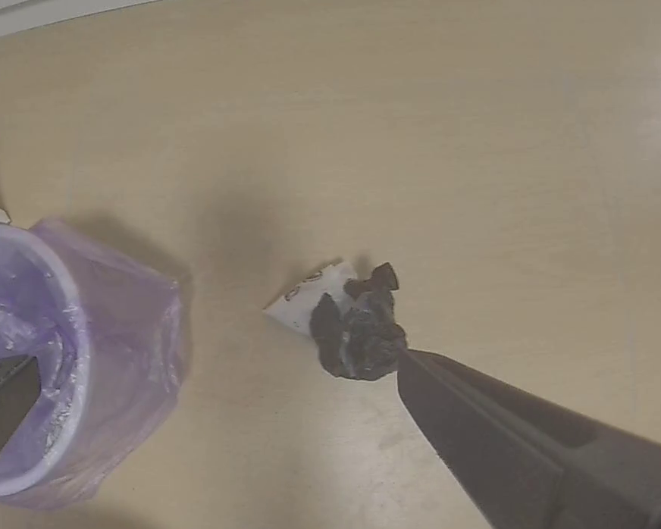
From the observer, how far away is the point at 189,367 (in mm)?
477

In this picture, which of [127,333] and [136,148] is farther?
[136,148]

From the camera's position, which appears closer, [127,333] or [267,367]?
[127,333]

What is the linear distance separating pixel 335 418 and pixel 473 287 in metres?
0.225

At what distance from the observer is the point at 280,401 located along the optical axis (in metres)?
0.474

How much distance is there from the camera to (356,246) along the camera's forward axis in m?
0.512

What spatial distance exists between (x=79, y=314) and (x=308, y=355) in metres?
0.289

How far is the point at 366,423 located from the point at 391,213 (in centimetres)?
25.5

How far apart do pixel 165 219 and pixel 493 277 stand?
437 millimetres

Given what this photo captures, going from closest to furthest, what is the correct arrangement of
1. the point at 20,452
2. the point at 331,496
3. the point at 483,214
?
the point at 20,452
the point at 331,496
the point at 483,214

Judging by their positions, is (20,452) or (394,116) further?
(394,116)

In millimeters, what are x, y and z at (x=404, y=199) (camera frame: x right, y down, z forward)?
(98, -82, 526)

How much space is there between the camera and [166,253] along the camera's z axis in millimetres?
504

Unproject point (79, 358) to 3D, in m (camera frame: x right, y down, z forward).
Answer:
(-0.167, 0.074, 0.241)

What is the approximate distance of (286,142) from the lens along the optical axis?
0.539 meters

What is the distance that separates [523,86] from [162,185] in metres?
0.568

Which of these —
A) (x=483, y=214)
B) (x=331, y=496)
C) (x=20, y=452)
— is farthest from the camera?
(x=483, y=214)

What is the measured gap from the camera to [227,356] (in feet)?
1.581

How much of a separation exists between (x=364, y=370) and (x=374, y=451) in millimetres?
183

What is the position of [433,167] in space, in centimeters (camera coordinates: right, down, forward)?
(14.3, -12.6, 53.6)

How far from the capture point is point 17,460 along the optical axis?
0.796 feet

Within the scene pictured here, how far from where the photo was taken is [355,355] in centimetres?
33.6

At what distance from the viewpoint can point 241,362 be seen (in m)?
0.481
